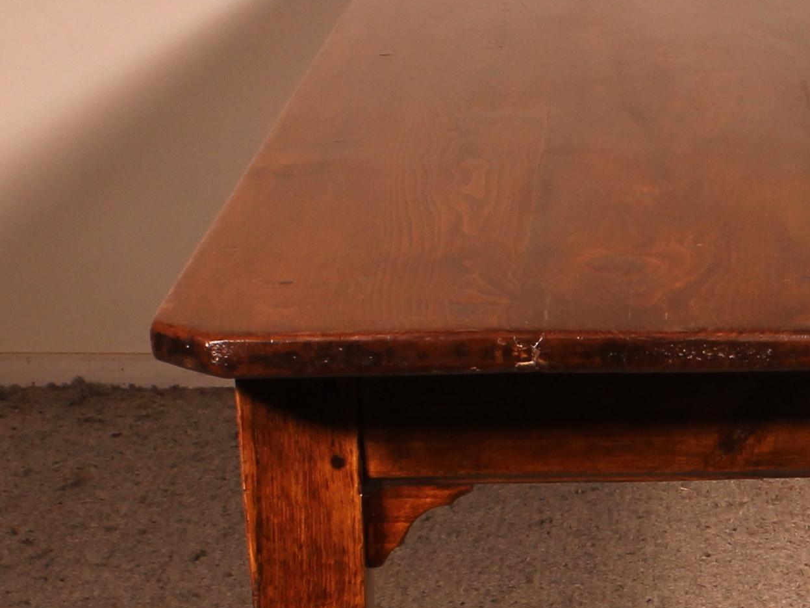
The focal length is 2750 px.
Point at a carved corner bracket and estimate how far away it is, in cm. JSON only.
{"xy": [400, 512], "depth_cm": 184.8}
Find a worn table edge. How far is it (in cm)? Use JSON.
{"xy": [799, 354], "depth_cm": 173.9}
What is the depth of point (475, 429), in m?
1.82
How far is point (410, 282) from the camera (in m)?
1.82
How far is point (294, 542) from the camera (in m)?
1.82
